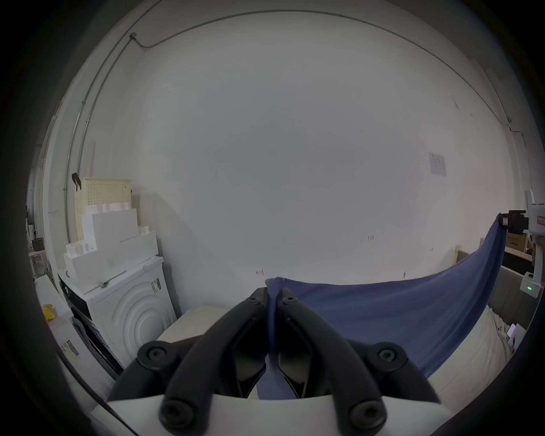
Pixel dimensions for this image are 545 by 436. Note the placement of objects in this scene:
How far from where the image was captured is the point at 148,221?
36.24 inches

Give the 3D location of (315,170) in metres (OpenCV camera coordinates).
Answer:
(0.224, -0.255, 0.810)

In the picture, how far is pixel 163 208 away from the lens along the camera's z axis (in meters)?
0.901

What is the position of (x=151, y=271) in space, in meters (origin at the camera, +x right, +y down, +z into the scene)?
(-0.682, 0.297, 0.706)

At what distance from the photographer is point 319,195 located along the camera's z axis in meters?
0.823

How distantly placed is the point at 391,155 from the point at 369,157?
0.174 metres

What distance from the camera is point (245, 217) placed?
863 millimetres

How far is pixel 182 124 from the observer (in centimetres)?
82.8

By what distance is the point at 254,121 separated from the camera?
0.800 meters

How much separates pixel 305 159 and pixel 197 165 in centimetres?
61.7

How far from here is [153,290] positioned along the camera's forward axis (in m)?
0.695

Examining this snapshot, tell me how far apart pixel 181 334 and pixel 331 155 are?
123.5cm

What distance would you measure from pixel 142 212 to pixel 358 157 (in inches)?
57.91

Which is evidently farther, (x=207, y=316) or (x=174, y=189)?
(x=174, y=189)

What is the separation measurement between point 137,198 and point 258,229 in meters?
0.945

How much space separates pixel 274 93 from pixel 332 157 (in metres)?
0.520

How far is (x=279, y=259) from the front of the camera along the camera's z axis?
87.4 cm

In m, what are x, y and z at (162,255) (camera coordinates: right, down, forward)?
(-0.770, 0.259, 0.937)

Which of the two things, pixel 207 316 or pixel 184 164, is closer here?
pixel 207 316

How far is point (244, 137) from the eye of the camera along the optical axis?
815 millimetres
